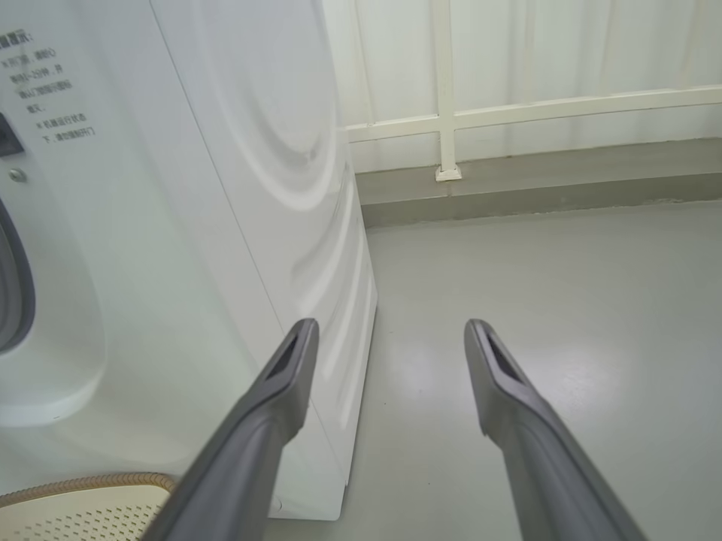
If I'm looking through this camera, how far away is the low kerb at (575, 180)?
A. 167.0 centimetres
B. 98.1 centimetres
B.
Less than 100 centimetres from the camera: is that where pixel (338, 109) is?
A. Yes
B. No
A.
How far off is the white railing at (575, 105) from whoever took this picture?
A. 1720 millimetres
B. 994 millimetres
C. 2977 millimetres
B.
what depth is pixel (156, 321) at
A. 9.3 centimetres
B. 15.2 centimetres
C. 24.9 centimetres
C.
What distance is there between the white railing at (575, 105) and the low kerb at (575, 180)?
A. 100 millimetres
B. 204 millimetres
B.
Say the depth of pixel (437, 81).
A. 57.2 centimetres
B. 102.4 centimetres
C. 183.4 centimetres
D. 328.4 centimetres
B.
